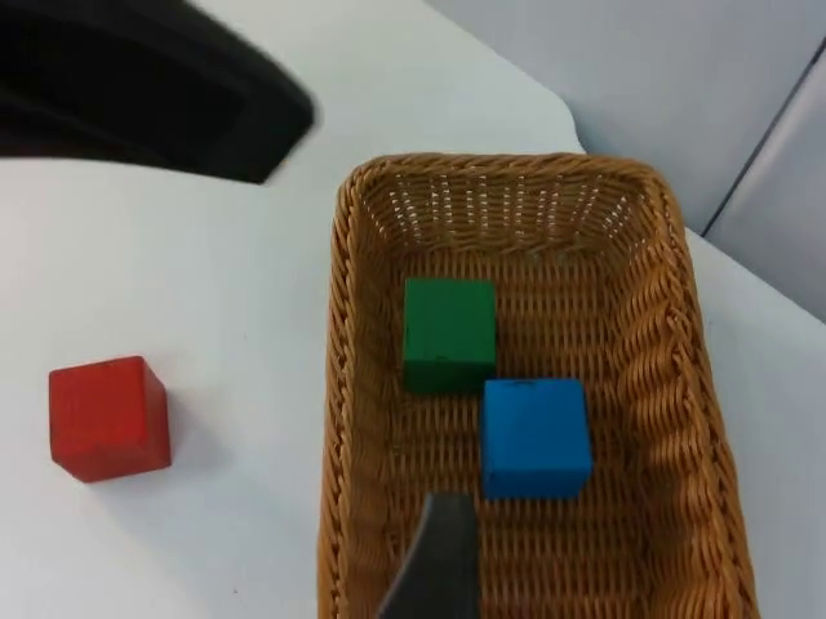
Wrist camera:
If the camera were pointing due south, would the red cube at column 107, row 405 be west or east of the blue cube at column 534, row 422?
1) east 2) west
1

If the robot clears objects from left to right in the image, which does it pick first, the red cube at column 107, row 405 or the green cube at column 448, row 312?
1) the green cube 2) the red cube
2

Moving your eyes upward from the bottom of the picture, which do you hit first: the blue cube at column 534, row 422 or the green cube at column 448, row 312?
1) the blue cube 2) the green cube
1

